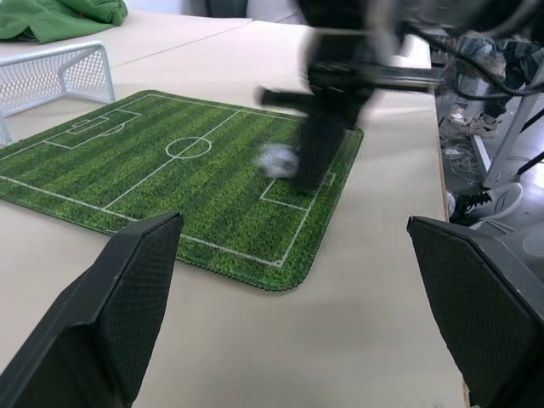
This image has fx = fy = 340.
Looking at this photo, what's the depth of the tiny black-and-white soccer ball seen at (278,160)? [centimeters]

~21.3 cm.

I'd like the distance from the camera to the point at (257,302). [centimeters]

~14.0 cm.

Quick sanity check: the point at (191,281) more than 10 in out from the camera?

No.

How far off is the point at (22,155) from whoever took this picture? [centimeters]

~23.4 cm.

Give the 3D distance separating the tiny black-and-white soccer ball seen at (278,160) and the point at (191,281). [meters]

~0.099 m.

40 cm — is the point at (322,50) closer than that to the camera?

Yes.

